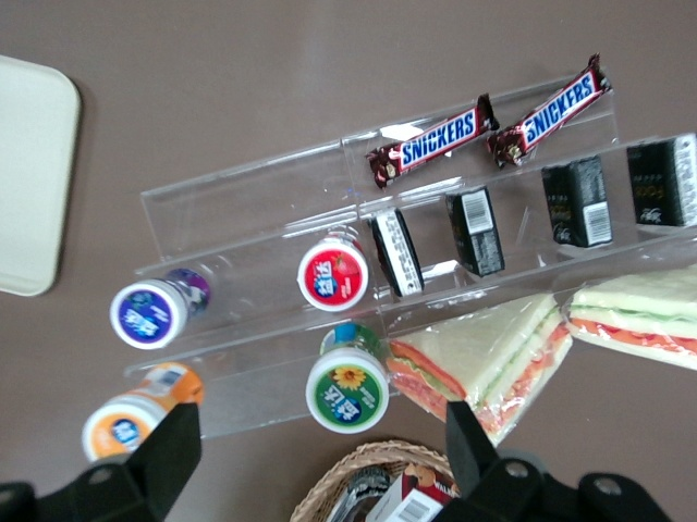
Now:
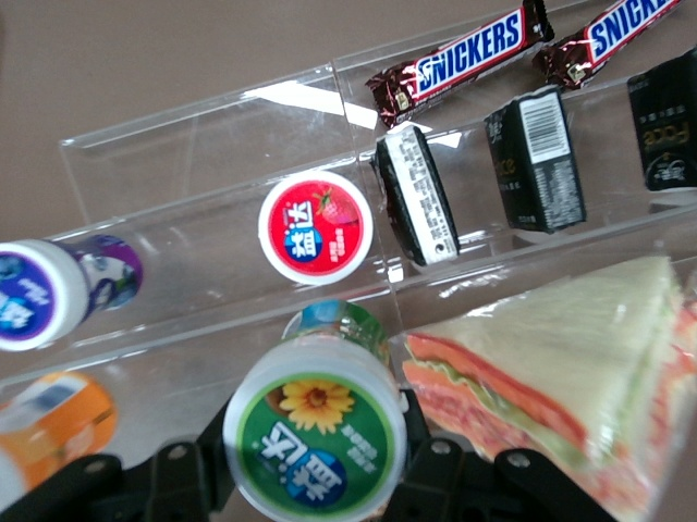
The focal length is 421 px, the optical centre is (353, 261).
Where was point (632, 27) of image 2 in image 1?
[552, 123]
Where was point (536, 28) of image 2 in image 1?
[486, 122]
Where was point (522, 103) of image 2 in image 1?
[463, 196]
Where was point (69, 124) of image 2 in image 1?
[143, 176]
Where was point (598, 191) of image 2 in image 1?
[535, 233]
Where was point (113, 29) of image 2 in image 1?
[178, 110]
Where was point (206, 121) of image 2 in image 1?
[246, 178]
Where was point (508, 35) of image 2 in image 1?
[465, 127]
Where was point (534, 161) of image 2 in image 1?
[470, 232]
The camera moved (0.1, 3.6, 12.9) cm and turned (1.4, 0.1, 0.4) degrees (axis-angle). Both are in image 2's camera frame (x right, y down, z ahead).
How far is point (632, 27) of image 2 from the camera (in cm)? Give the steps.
In image 1: (552, 123)
Lens distortion: small
With the camera's turn undone = (552, 123) rotated by (-1.4, -0.1, -0.4) degrees = (549, 133)
Disparity in y = 133 - 27 = 106 px
Pixels from centre = 133 - 261 = -128 px
Depth = (focal length · move down - pixels from centre · move ahead) / disparity = (421 · 3.6 - (-128) · 12.9) / 106 = (1515.6 - (-1651.2)) / 106 = 3166.8 / 106 = 29.9 cm
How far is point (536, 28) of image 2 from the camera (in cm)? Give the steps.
In image 1: (486, 122)
Lens distortion: small
With the camera's turn undone = (486, 122) rotated by (-1.4, -0.1, -0.4) degrees = (483, 132)
Disparity in y = 132 - 28 = 104 px
Pixels from centre = 132 - 261 = -129 px
Depth = (focal length · move down - pixels from centre · move ahead) / disparity = (421 · 3.6 - (-129) · 12.9) / 104 = (1515.6 - (-1664.1)) / 104 = 3179.7 / 104 = 30.6 cm
